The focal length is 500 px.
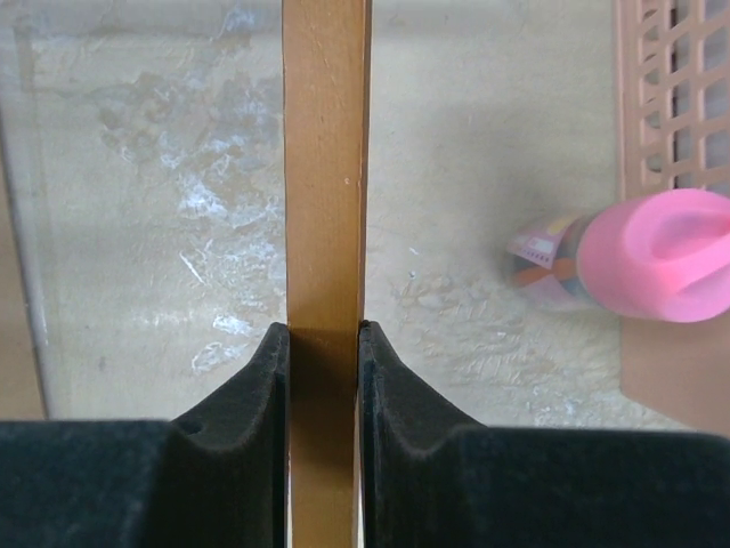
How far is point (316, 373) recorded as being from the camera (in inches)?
5.00

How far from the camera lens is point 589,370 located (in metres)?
0.282

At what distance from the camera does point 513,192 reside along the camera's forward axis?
279mm

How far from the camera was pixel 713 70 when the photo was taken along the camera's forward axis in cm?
21.3

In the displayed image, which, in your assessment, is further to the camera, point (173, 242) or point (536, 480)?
point (173, 242)

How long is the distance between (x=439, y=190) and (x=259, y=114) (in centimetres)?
10.8

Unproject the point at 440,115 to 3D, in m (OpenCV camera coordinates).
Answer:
(0.041, -0.087, 0.277)

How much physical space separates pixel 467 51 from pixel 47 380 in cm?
29.8

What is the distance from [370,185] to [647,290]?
15.6cm

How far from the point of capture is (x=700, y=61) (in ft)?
0.726

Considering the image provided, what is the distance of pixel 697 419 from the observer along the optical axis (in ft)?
0.735

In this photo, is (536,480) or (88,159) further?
(88,159)

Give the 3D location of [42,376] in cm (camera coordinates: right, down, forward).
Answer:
(-18.3, 5.8, 26.6)

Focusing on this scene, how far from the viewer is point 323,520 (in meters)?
0.133

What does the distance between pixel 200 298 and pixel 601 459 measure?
0.261 metres

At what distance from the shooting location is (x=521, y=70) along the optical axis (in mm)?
279

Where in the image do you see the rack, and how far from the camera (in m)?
(689,69), 0.228 m

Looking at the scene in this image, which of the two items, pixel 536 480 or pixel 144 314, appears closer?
pixel 536 480
